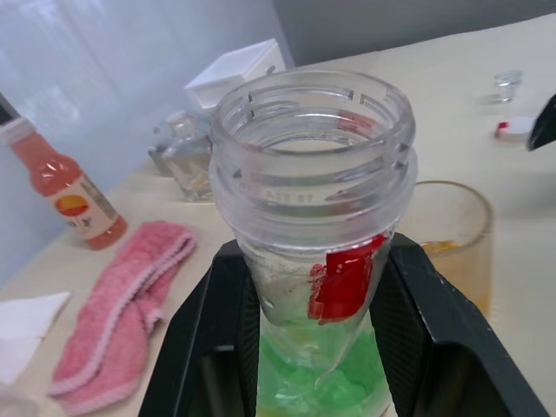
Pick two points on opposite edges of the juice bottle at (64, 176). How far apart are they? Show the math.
Actual span ~ 5.7 cm
Edge pixels: (44, 197), (78, 164)
Span in pixels = sqrt((78 - 44)**2 + (197 - 164)**2) = 47 px
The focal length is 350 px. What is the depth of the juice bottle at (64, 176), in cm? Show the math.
Depth = focal length * actual span / span in pixels = 350 * 5.7 / 47 = 42.4 cm
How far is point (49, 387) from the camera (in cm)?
31.0
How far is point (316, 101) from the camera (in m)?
0.070
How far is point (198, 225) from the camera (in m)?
0.463
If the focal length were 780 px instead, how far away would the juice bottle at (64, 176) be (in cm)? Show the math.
Depth = focal length * actual span / span in pixels = 780 * 5.7 / 47 = 94.6 cm
